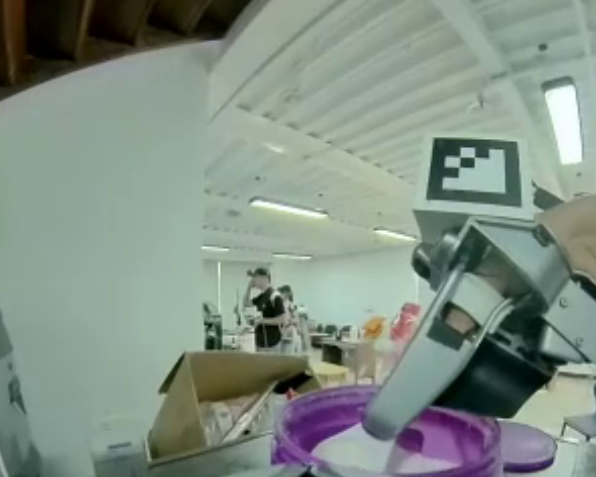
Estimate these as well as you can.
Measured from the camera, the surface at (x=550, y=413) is 234 centimetres away.
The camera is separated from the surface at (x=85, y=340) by 101 centimetres.
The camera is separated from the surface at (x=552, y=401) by 262 centimetres.
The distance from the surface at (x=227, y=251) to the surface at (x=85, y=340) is 387 centimetres.
